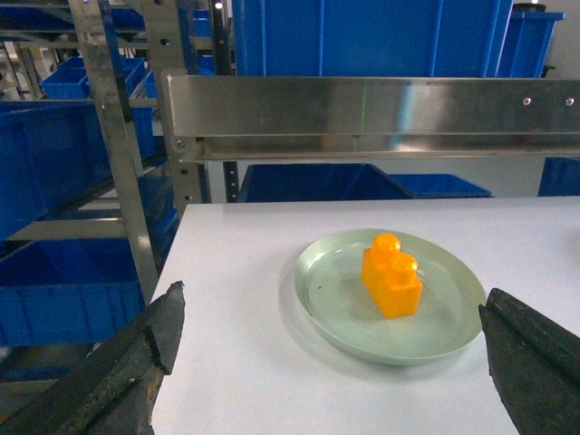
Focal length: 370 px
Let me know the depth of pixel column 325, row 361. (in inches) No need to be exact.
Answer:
Its depth is about 12 inches.
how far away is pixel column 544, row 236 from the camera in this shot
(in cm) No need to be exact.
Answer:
That's 47 centimetres.
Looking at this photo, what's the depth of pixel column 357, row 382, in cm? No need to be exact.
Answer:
Looks like 28 centimetres.
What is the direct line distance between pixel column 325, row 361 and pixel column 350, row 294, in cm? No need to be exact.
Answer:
They're about 8 centimetres apart.
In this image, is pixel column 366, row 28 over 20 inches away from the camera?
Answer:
no
